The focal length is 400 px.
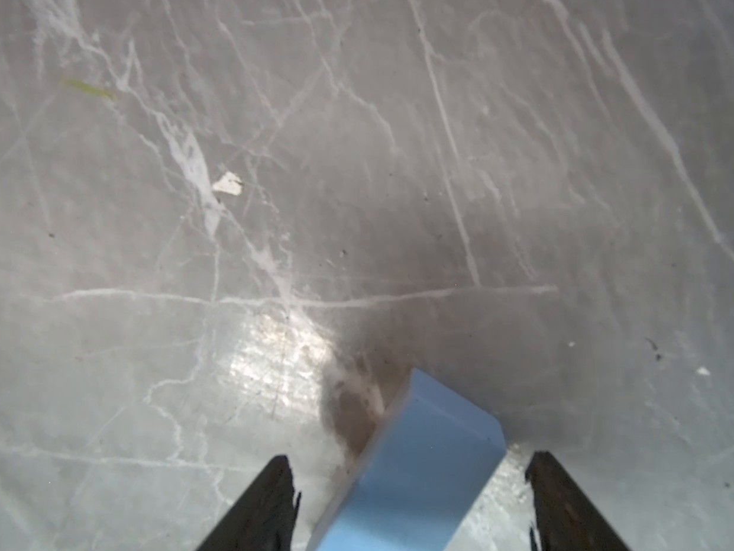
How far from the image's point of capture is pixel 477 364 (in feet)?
0.358

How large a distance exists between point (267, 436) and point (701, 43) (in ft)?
0.489

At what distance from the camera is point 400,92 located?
0.324ft

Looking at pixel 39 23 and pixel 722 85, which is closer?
pixel 722 85

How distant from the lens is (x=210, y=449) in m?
0.126

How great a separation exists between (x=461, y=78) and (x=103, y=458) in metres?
0.145

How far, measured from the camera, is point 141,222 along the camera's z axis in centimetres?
11.6

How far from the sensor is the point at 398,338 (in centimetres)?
11.1

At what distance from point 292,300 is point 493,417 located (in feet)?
0.207

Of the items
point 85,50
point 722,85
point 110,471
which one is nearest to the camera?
point 722,85

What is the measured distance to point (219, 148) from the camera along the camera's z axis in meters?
0.109

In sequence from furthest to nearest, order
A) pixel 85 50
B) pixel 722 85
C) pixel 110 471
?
1. pixel 110 471
2. pixel 85 50
3. pixel 722 85

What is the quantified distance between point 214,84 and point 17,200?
64mm

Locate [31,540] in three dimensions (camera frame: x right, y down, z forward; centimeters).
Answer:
(-10.2, 7.6, 14.1)

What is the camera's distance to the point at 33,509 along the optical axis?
0.139 m

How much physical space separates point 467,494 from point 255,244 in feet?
0.269

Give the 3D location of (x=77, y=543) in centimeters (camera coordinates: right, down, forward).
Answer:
(-8.8, 7.6, 13.9)

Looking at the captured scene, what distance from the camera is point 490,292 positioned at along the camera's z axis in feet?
0.343

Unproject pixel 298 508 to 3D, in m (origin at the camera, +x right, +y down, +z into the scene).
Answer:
(-0.019, 0.063, 0.124)

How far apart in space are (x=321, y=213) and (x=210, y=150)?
0.033 metres

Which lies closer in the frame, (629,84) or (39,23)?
(629,84)

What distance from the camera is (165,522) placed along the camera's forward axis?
13.3cm

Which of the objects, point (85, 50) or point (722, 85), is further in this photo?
point (85, 50)
